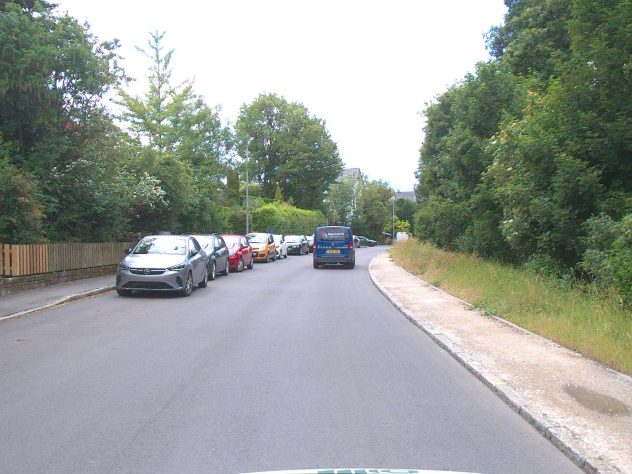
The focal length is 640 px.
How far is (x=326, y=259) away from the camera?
92.4ft

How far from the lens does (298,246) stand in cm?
4549

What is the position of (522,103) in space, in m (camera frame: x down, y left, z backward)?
(-4.38, -7.13, -21.74)

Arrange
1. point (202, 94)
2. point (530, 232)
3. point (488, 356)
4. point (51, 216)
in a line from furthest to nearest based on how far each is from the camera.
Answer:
point (202, 94) > point (51, 216) > point (530, 232) > point (488, 356)

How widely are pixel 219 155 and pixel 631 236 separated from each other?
1148 inches

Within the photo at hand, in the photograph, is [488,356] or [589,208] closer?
[488,356]

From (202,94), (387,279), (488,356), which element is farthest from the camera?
(202,94)

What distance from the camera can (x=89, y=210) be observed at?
20.1 m

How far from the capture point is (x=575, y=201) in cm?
1591

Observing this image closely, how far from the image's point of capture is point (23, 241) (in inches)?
626

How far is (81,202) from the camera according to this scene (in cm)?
2026

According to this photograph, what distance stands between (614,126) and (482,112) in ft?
31.5

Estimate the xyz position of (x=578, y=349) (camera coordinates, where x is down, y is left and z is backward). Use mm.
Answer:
(1375, -3377, -8100)

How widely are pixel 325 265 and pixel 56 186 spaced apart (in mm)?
15156

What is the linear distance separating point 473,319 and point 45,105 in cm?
1387

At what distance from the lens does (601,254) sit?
12.8 m

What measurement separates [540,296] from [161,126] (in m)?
31.5

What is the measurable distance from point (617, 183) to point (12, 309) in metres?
13.5

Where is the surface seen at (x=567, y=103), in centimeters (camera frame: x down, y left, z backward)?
(-317, -628, -1573)

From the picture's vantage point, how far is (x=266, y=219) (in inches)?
2136

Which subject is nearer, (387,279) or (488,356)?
(488,356)

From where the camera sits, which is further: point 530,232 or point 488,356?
point 530,232

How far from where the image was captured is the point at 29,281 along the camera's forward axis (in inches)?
616
